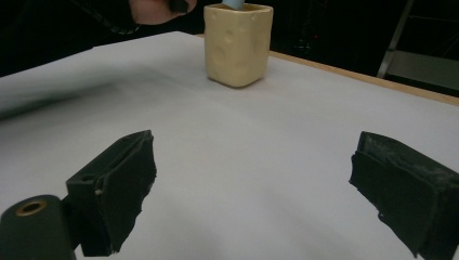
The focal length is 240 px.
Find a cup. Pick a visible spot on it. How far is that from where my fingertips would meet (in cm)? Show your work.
Where the fingertips would meet: at (247, 143), depth ≈ 11.2 cm
Cup: at (238, 44), depth ≈ 32.7 cm
Forward = object depth − fingertip depth = 32.7 − 11.2 = 21.5 cm
Right of the fingertips ≈ 0.4 cm
Down from the fingertips ≈ -12.4 cm
Total distance = √(forward² + right² + down²) = √(21.5² + 0.4² + (-12.4)²) = 24.8 cm
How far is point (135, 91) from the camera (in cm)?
35.7
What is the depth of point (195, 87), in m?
0.373
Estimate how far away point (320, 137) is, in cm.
26.9
